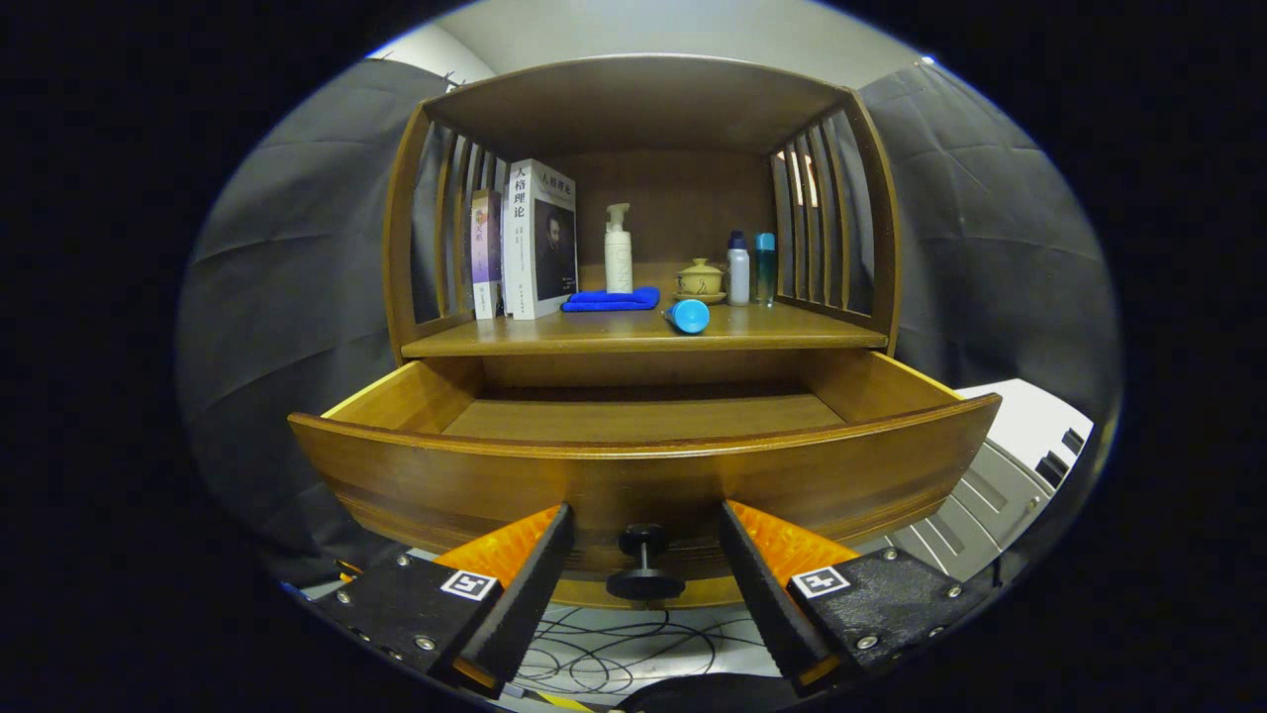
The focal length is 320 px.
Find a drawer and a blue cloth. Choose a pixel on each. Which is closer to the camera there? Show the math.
Drawer: at (851, 476), depth ≈ 13.3 cm
Blue cloth: at (600, 300), depth ≈ 47.1 cm
Compare the depths: 13.3 < 47.1
Closer: drawer
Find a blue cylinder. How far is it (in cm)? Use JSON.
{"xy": [688, 313], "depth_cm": 28.0}
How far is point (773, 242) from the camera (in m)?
0.48
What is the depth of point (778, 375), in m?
0.47
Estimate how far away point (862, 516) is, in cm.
14.4
